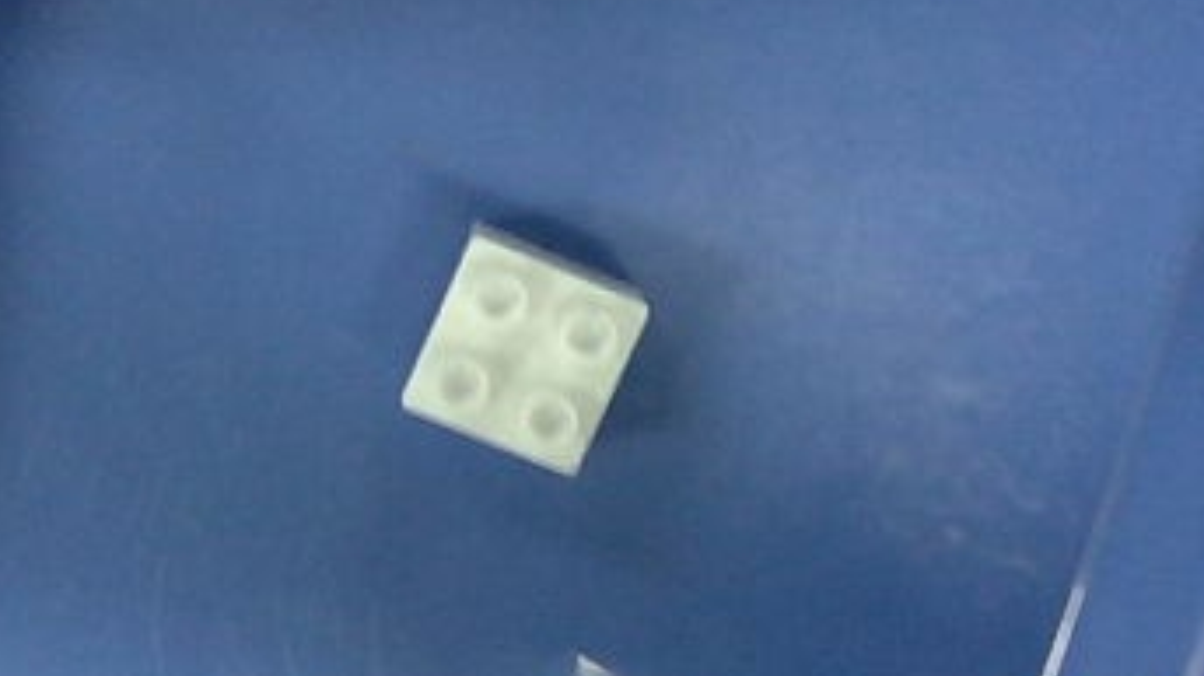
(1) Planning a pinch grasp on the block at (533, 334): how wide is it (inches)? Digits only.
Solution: 1.3
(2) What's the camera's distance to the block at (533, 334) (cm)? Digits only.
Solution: 27.0
